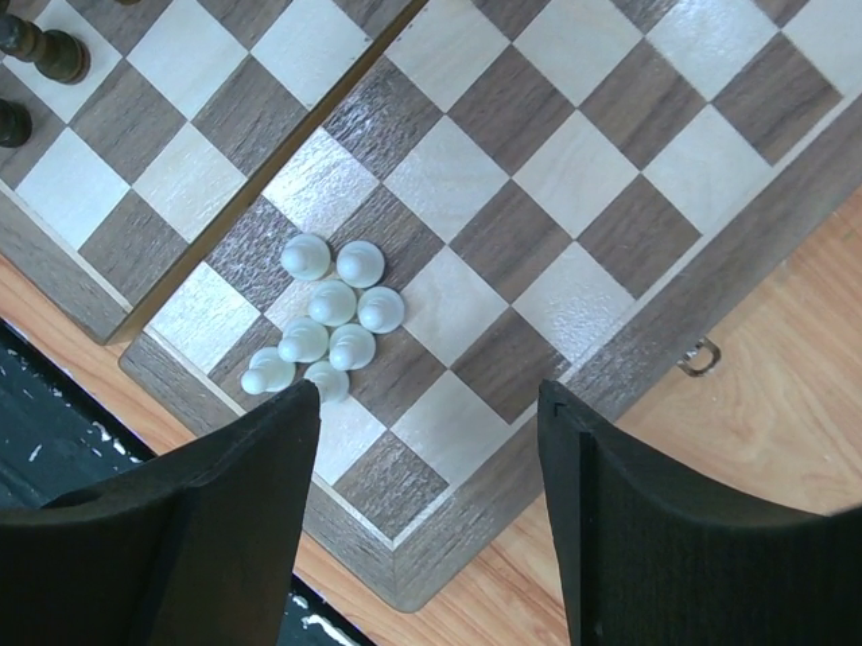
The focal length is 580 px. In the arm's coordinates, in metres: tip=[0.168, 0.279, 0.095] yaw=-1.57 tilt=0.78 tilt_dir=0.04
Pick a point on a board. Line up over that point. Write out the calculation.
Board: pixel (583, 155)
Spot straight below the gripper: (439, 362)
Offset right in the picture ≈ 0.048 m
Offset up in the picture ≈ 0.070 m
Picture right, in the arm's axes = (cos(yaw), sin(yaw)) = (cos(-1.57), sin(-1.57)) = (0.001, -1.000)
Picture up, in the arm's axes = (-sin(yaw), cos(yaw)) = (1.000, 0.001)
Move = offset right * picture right + offset up * picture up = 0.048 * (0.001, -1.000) + 0.070 * (1.000, 0.001) = (0.070, -0.048) m
Goal = tip + move = (0.168, 0.279) + (0.070, -0.048) = (0.238, 0.231) m
Distance to move = sqrt(0.070^2 + (-0.048)^2) = 0.085 m
Lined up to begin with (within 0.02 m)? 0.085 >= 0.02, so no
